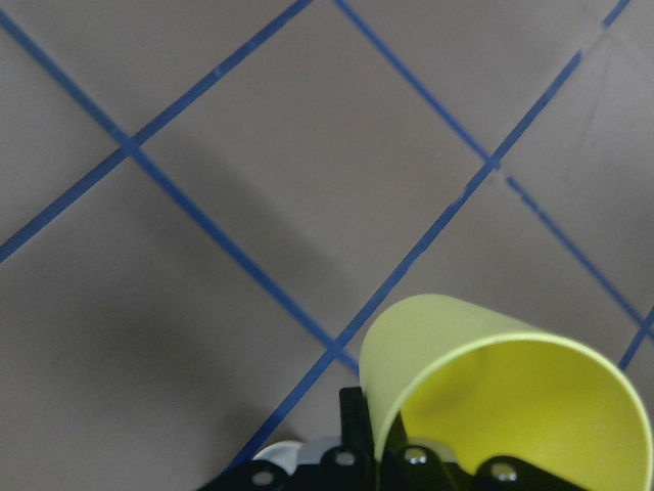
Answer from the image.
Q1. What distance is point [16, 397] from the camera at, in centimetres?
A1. about 33.7 cm

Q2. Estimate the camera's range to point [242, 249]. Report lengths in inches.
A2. about 15.7 in

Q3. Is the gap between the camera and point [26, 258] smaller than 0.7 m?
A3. yes

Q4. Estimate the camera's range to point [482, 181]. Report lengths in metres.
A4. about 0.475 m

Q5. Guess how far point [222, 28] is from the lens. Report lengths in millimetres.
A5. about 429 mm

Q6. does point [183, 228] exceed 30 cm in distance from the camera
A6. yes

